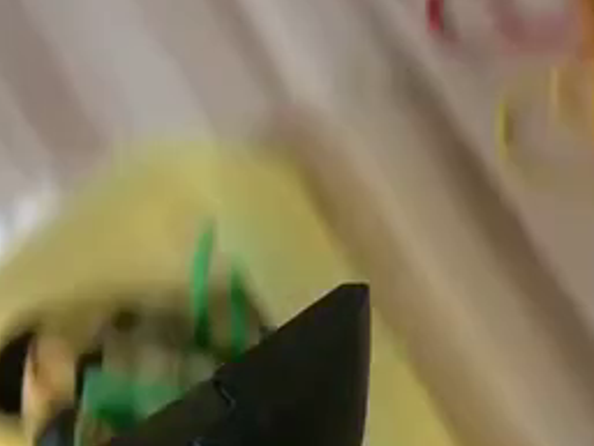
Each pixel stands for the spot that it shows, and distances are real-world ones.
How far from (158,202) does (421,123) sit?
0.120 meters

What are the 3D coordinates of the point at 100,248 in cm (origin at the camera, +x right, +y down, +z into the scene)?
(-8.2, 1.0, 34.6)

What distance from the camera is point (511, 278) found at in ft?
0.840

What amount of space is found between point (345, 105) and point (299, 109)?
0.019 m

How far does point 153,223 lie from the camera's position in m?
0.328

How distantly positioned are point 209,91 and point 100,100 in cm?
5.4

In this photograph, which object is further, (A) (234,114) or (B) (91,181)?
(B) (91,181)

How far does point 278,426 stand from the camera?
6.7 cm

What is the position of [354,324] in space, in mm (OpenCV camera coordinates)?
(7, 12, 92)

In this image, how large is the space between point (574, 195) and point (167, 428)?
0.660 ft

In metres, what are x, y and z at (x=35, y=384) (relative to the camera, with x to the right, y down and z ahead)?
(-0.113, 0.071, 0.365)

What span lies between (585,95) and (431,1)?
0.063 metres

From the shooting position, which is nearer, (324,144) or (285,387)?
(285,387)

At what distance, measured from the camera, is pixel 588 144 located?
0.234 metres

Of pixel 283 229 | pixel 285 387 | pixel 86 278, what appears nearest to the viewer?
pixel 285 387

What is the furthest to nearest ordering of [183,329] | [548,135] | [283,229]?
[183,329] → [283,229] → [548,135]

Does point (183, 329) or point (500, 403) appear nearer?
point (500, 403)

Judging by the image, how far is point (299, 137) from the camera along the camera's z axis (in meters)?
0.288

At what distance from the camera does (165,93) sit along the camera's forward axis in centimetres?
31.5

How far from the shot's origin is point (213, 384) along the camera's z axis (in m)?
0.078

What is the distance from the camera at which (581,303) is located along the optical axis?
24.5 cm

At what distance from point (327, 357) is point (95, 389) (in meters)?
0.280

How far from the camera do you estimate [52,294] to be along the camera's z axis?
0.366 meters
